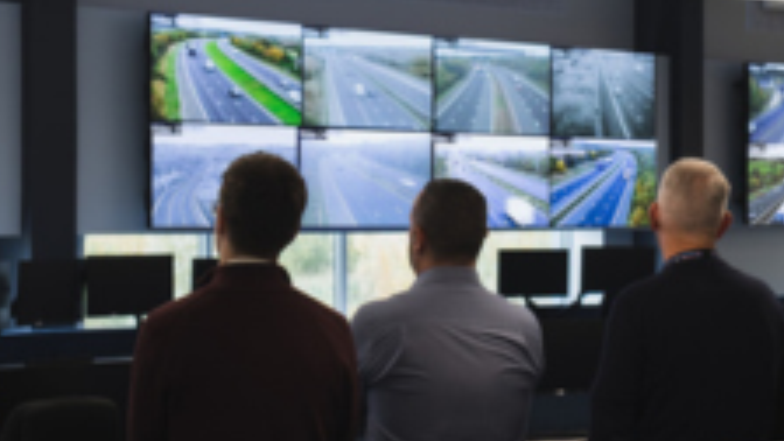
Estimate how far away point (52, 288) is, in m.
7.699
